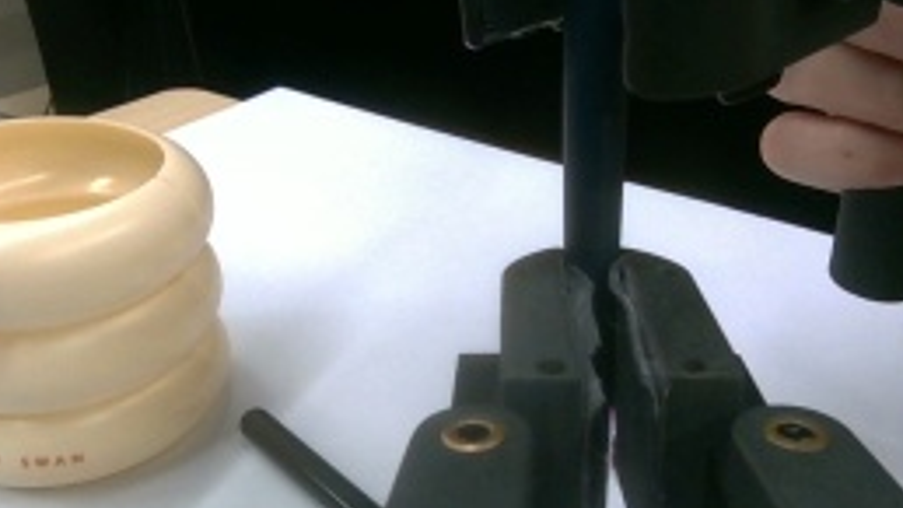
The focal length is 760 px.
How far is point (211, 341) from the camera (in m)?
0.282
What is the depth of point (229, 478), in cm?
26.5
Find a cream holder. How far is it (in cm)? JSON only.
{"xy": [19, 232], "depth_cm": 20.7}
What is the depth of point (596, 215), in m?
0.087
